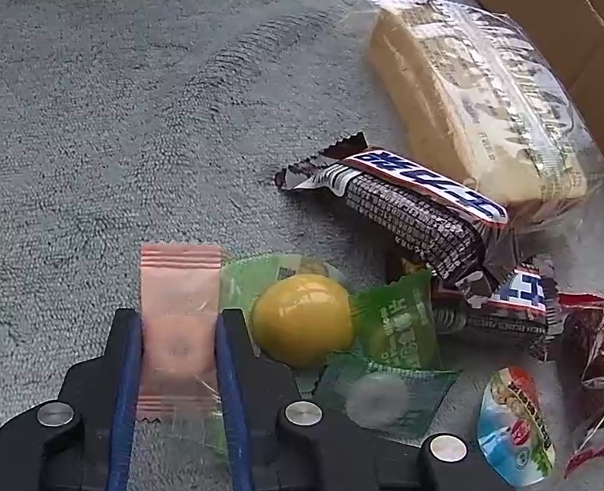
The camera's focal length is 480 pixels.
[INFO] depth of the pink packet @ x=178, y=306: 120mm
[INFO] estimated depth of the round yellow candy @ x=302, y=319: 122mm
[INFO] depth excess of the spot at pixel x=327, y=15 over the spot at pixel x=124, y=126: 61mm
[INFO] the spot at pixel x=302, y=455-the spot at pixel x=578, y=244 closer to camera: The spot at pixel x=302, y=455
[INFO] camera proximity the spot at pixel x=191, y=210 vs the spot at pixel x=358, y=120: The spot at pixel x=191, y=210
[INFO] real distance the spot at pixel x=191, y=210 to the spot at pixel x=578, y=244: 188mm
